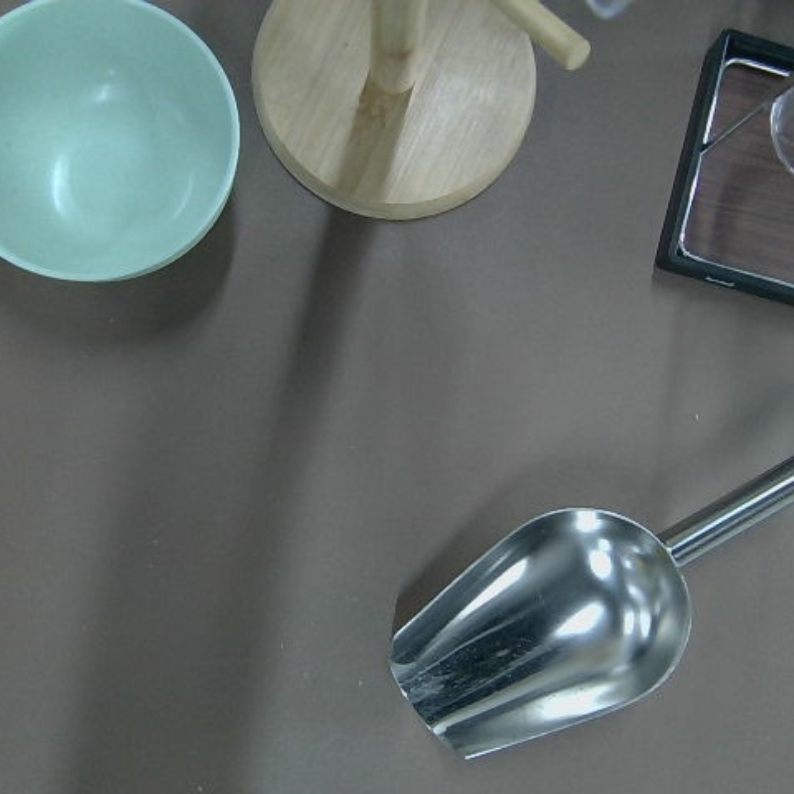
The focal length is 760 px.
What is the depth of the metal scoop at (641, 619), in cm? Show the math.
Physical span: about 8.4 cm
Edge pixels: (601, 510), (664, 681)
Apparent span = sqrt((664 - 601)^2 + (681 - 510)^2) = 182 px
Depth = focal length * physical span / apparent span = 760 * 8.4 / 182 = 35.1 cm
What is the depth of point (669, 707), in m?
0.397
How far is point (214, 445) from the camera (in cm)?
39.3
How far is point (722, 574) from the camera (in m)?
0.403
